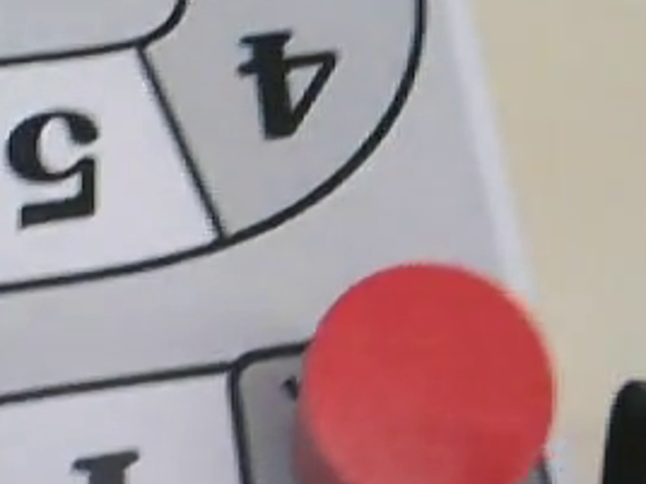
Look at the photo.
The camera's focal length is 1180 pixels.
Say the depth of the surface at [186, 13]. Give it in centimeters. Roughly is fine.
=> about 24 cm
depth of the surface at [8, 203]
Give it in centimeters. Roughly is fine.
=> about 22 cm
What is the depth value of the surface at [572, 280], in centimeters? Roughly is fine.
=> about 23 cm
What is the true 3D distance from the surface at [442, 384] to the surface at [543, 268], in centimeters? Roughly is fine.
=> about 7 cm
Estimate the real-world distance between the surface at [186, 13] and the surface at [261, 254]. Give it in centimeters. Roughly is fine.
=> about 5 cm
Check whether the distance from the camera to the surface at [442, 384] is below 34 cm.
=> yes
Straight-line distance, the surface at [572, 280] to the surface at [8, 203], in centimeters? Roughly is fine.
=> about 11 cm
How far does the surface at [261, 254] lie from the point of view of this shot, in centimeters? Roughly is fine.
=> about 22 cm
